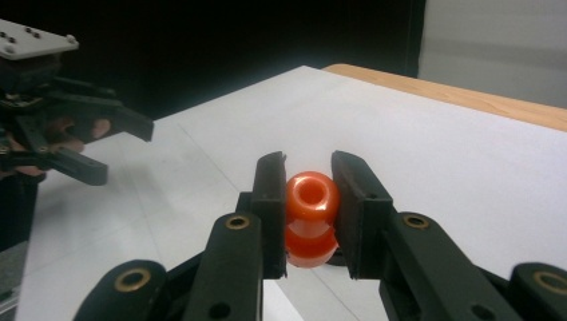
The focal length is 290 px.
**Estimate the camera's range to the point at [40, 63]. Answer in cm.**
23.5

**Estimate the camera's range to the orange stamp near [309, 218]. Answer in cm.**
9.1

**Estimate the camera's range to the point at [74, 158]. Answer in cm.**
23.2

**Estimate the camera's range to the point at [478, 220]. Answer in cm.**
22.2

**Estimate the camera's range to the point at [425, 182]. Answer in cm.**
26.6

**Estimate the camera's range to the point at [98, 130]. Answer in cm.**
29.6

